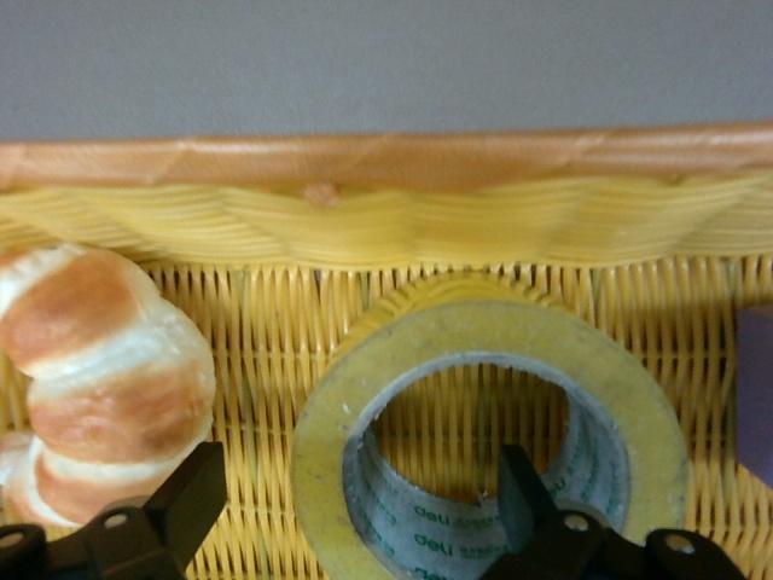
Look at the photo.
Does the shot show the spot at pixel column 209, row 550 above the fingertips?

No.

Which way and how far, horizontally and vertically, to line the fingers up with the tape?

I'd say 0.035m to the right and 0.056m up.

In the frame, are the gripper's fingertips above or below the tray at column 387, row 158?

In the frame, the gripper's fingertips are below the tray at column 387, row 158.

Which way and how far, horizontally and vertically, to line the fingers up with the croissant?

I'd say 0.072m to the left and 0.045m up.

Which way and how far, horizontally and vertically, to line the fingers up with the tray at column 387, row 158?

I'd say 0.010m to the right and 0.098m up.

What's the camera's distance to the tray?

0.106m or so.

